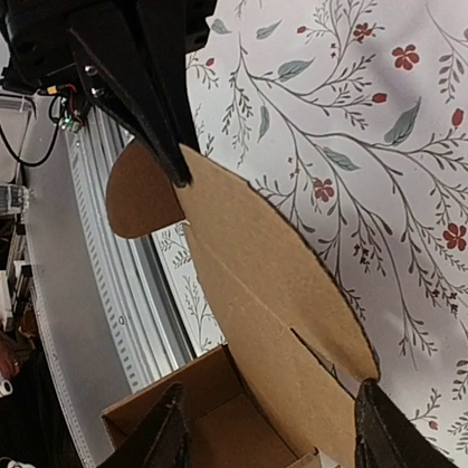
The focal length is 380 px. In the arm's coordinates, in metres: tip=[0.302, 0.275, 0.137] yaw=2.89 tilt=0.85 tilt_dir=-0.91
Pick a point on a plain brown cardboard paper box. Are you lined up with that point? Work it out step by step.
Plain brown cardboard paper box: pixel (249, 407)
Where the gripper would land if it went straight down: (430, 306)
Gap right in the picture ≈ -0.124 m
Gap up in the picture ≈ -0.089 m
Picture right, in the arm's axes = (cos(yaw), sin(yaw)) = (cos(2.89), sin(2.89)) = (-0.969, 0.249)
Picture up, in the arm's axes = (-sin(yaw), cos(yaw)) = (-0.249, -0.969)
Move = gap right * picture right + gap up * picture up = -0.124 * (-0.969, 0.249) + (-0.089) * (-0.249, -0.969) = (0.142, 0.055) m
Goal = tip + move = (0.302, 0.275) + (0.142, 0.055) = (0.444, 0.330) m
Distance to move = sqrt(0.142^2 + 0.055^2) = 0.152 m
Lined up (within 0.02 m)? 0.152 >= 0.02, so no
